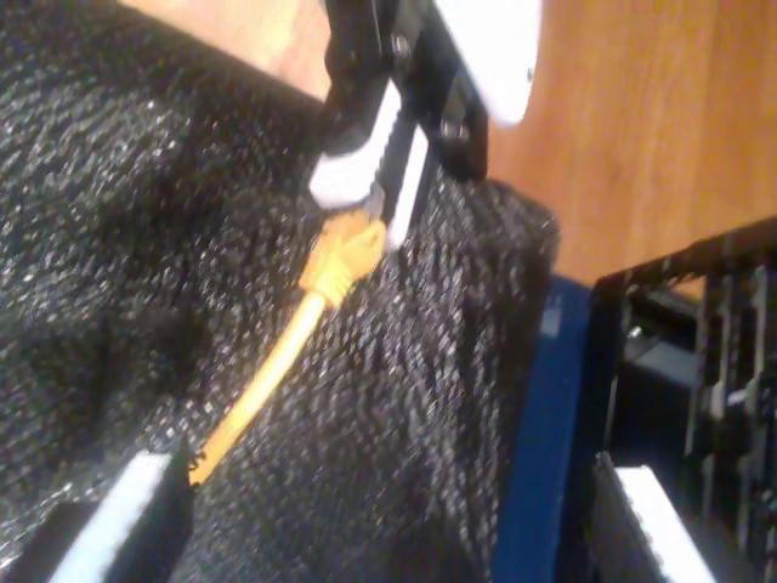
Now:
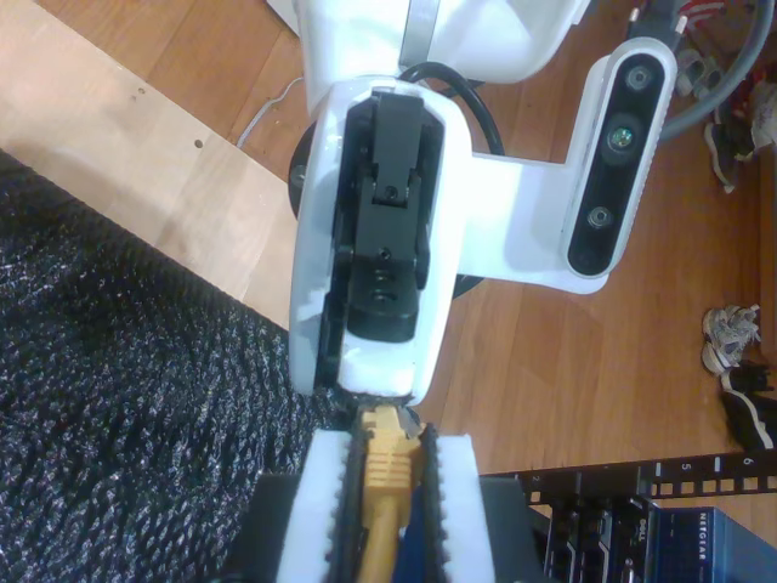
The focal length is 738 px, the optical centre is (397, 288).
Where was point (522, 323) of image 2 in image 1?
[705, 154]
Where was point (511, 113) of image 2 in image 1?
out of view
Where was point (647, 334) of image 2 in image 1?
out of view
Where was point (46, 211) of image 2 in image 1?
[156, 48]
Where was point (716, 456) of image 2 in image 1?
out of view
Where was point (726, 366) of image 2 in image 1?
out of view
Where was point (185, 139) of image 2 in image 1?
out of view
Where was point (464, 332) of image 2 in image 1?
[638, 172]
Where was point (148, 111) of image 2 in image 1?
out of view
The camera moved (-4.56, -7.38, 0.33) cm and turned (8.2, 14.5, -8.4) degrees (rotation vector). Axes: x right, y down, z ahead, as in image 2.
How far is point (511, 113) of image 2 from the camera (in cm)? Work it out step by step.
In image 1: out of view, so can't triangulate
Depth ≈ 228.8 cm
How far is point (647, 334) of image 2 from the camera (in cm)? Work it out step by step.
In image 1: out of view, so can't triangulate
Depth ≈ 254.9 cm
